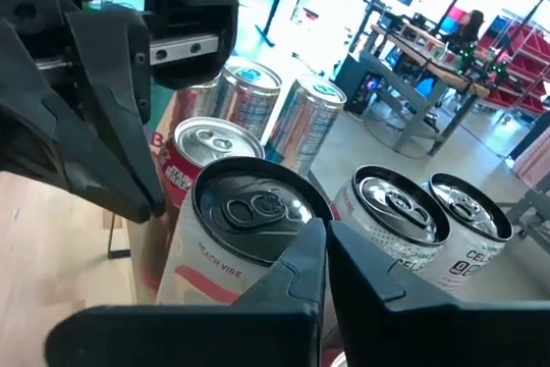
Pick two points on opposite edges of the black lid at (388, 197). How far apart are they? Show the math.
Actual size ≈ 5.2 cm
Edges: (354, 175), (447, 237)
Size in pixels = sqrt((447 - 354)^2 + (237 - 175)^2) = 112 px
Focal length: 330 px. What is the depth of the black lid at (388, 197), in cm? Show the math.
Depth = focal length * actual size / size in pixels = 330 * 5.2 / 112 = 15.3 cm
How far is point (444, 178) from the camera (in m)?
0.209
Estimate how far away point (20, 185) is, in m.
0.427
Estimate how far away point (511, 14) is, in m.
3.694
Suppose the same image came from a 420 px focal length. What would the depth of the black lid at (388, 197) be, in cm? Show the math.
Depth = focal length * actual size / size in pixels = 420 * 5.2 / 112 = 19.5 cm
